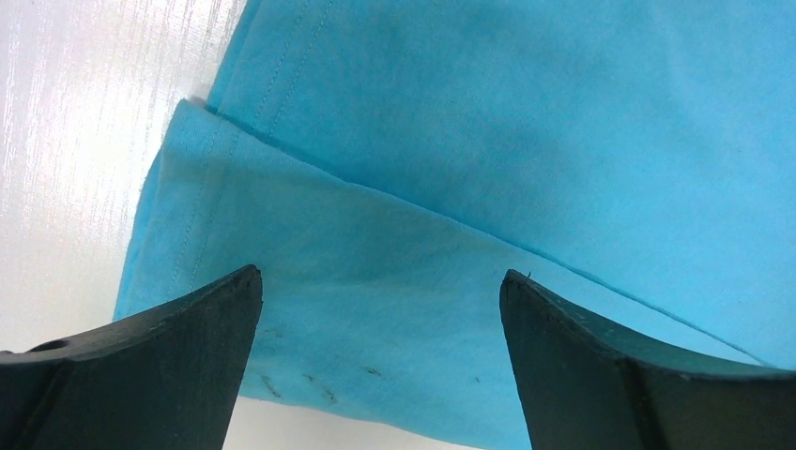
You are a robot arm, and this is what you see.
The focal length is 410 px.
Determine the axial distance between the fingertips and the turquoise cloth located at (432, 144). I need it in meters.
The forward offset of the turquoise cloth from the gripper's fingertips along the gripper's pointing direction is 0.039 metres.
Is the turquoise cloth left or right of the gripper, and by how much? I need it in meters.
With respect to the gripper tips, the lateral displacement of the turquoise cloth is 0.019 metres to the right.
